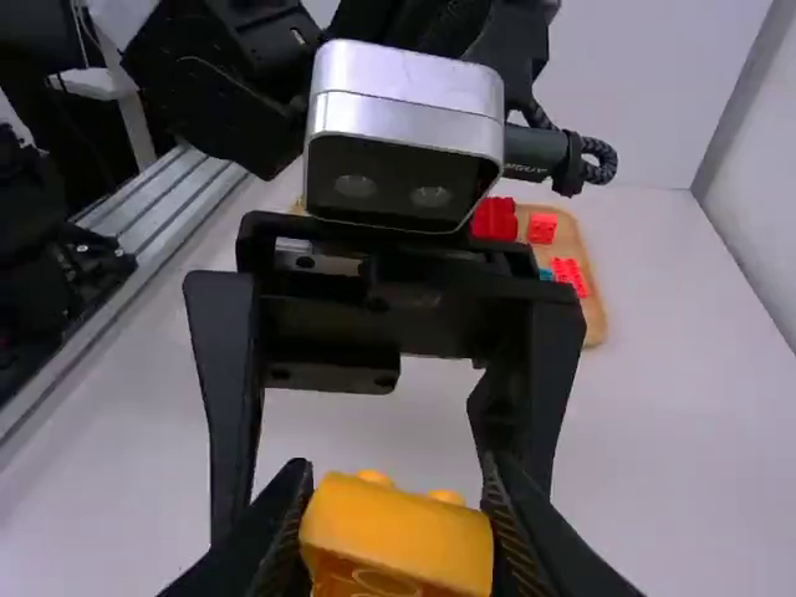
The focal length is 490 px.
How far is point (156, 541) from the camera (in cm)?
32.8
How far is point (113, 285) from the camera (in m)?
0.468
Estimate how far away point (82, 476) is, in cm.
36.1
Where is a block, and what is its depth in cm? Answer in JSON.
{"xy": [396, 534], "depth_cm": 7.8}
